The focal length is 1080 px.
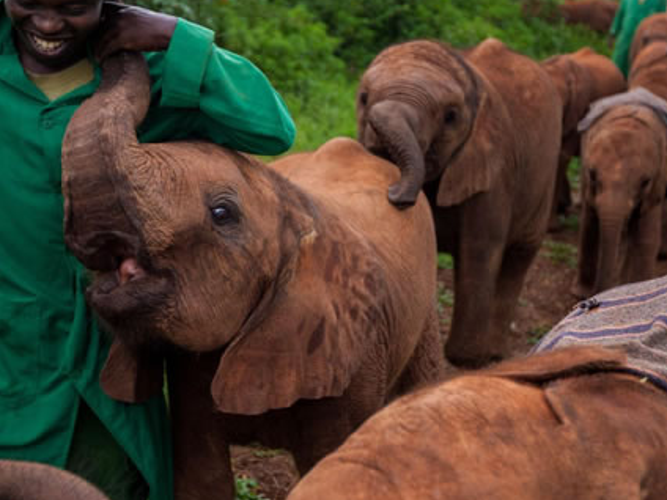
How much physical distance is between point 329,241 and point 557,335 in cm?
69

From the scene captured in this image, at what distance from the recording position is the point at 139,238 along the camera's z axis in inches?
97.1

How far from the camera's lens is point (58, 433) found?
9.39ft

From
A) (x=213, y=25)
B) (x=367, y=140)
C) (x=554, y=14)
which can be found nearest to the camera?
(x=367, y=140)

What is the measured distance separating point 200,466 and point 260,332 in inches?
25.8

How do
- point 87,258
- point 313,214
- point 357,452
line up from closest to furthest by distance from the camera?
point 357,452 < point 87,258 < point 313,214

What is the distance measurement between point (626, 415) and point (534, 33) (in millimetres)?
16683

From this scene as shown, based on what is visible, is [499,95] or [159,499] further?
[499,95]

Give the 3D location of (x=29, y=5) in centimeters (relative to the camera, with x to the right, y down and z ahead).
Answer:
(-76, -61, 267)

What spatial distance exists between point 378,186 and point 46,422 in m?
1.78

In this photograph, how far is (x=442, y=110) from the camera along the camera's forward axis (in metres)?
5.69

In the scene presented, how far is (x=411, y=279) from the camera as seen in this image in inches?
149

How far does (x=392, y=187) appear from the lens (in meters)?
4.18

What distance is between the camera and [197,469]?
3244 mm

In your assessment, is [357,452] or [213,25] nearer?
[357,452]

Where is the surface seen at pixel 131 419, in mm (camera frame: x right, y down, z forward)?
(-548, 458, 2947)

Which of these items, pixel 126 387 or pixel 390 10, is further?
pixel 390 10

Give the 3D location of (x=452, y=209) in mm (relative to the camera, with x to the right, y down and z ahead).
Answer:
(684, -231, 6198)

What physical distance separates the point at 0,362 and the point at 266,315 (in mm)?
704

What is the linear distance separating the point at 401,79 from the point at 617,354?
3.55m

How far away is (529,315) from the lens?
318 inches

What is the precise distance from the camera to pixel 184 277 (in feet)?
8.37

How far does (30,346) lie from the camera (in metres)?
2.83
